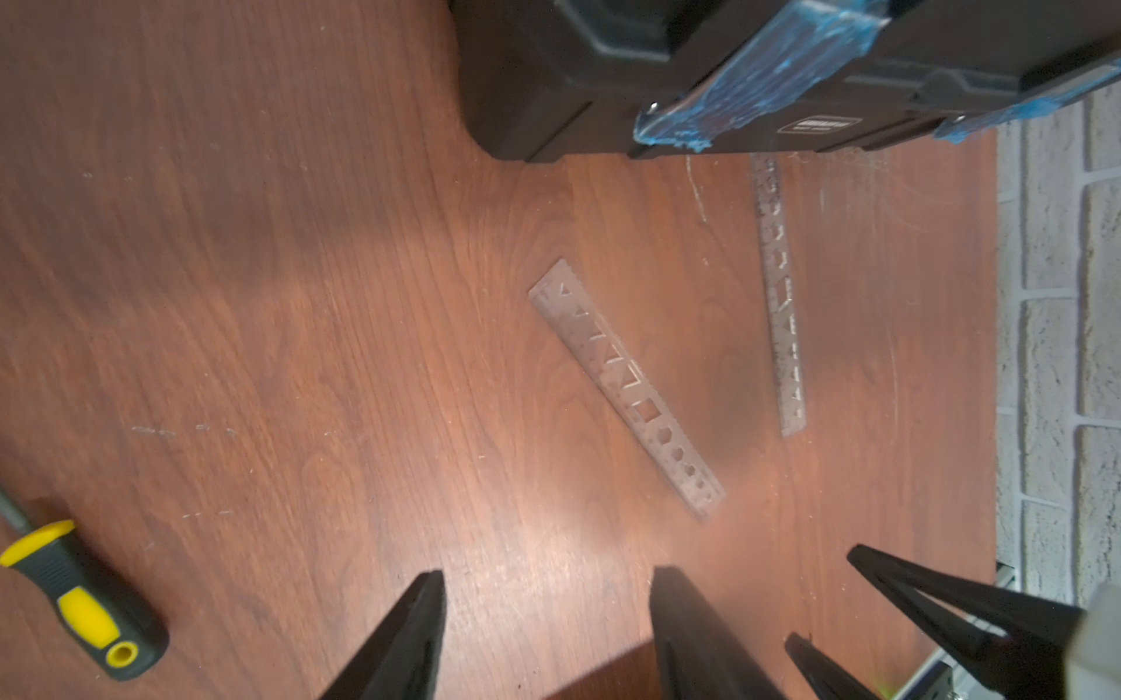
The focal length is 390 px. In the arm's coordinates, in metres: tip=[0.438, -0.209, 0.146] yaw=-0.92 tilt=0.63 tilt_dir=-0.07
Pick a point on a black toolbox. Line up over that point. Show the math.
Black toolbox: at (566, 66)
Where the gripper would land: (450, 453)
Offset right in the image ≈ 0.014 m
Offset up in the image ≈ 0.132 m
Image right, in the arm's axes = (cos(yaw), sin(yaw)) = (cos(-0.92), sin(-0.92)) = (0.606, -0.796)
Image up, in the arm's axes = (-sin(yaw), cos(yaw)) = (0.796, 0.606)
Move = offset right × image right + offset up × image up = 0.014 × (0.606, -0.796) + 0.132 × (0.796, 0.606) = (0.114, 0.069) m
Goal = tip + move = (0.438, -0.209) + (0.114, 0.069) = (0.552, -0.140) m
Length of the move = √(0.114² + 0.069²) = 0.133 m
Lined up to begin with (within 0.02 m)? 0.133 ≥ 0.02, so no
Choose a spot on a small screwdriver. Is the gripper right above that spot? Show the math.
Small screwdriver: at (107, 616)
Where the gripper would land: (450, 453)
Offset right in the image ≈ -0.129 m
Offset up in the image ≈ -0.040 m
Image right, in the arm's axes = (cos(yaw), sin(yaw)) = (cos(-0.92), sin(-0.92)) = (0.606, -0.796)
Image up, in the arm's axes = (-sin(yaw), cos(yaw)) = (0.796, 0.606)
Move = offset right × image right + offset up × image up = -0.129 × (0.606, -0.796) + (-0.040) × (0.796, 0.606) = (-0.110, 0.078) m
Goal = tip + move = (0.438, -0.209) + (-0.110, 0.078) = (0.328, -0.131) m
Length of the move = √((-0.110)² + 0.078²) = 0.135 m
Lined up (within 0.02 m)? 0.135 ≥ 0.02, so no
